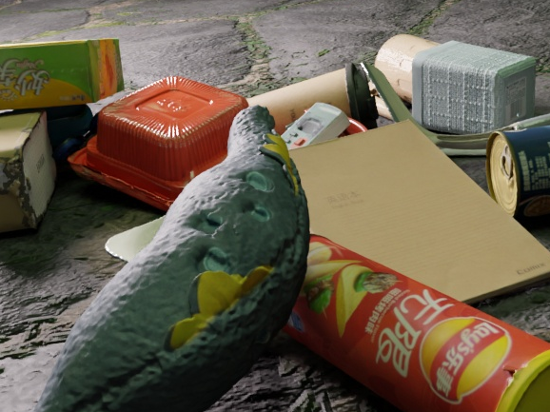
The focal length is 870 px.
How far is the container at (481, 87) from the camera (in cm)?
97.4
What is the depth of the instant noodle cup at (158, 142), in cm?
88.7
